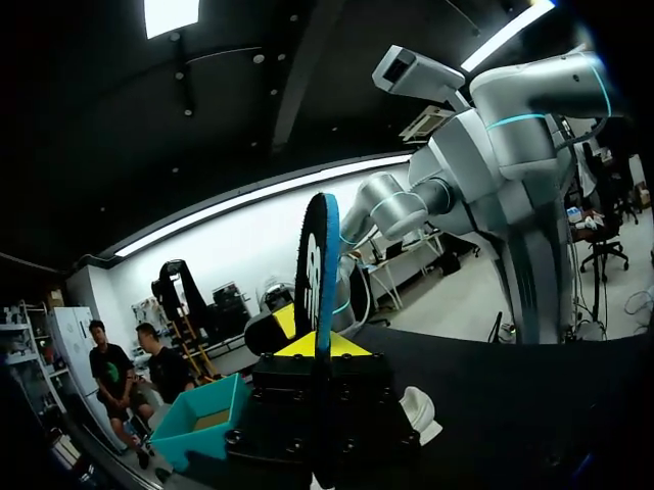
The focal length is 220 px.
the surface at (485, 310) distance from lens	1.68 meters
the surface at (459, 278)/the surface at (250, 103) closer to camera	the surface at (250, 103)
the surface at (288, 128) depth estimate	2.55 meters
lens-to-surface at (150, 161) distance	2.05 meters
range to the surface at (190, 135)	2.10 meters
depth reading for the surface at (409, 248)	3.55 meters
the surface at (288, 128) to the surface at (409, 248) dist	2.72 meters
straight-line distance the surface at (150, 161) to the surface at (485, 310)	4.43 meters
